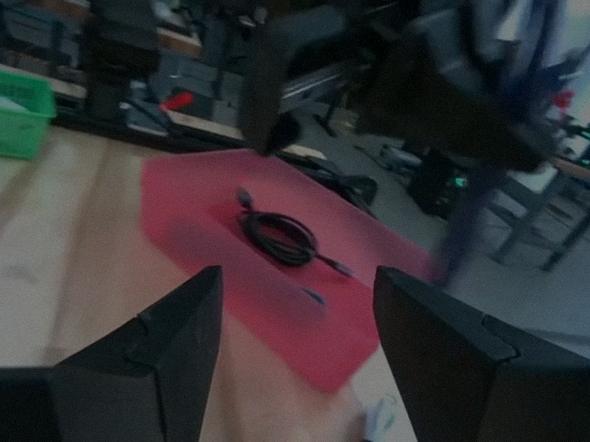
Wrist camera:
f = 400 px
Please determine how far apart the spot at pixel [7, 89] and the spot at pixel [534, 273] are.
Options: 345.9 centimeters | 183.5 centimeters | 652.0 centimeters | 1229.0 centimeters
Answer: 345.9 centimeters
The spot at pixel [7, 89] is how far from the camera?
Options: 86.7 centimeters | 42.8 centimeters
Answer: 42.8 centimeters
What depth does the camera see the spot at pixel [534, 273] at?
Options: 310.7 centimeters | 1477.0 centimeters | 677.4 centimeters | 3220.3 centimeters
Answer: 310.7 centimeters
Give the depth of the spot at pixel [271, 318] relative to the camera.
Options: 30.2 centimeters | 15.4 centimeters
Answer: 30.2 centimeters
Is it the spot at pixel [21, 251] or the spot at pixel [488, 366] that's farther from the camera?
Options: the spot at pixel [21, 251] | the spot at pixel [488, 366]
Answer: the spot at pixel [21, 251]
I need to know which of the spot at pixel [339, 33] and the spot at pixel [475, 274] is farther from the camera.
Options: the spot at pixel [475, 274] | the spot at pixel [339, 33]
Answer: the spot at pixel [475, 274]
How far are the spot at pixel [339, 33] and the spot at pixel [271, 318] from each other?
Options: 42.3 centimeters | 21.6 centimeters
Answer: 21.6 centimeters
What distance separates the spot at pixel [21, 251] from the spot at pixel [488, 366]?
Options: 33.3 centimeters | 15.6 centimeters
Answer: 33.3 centimeters
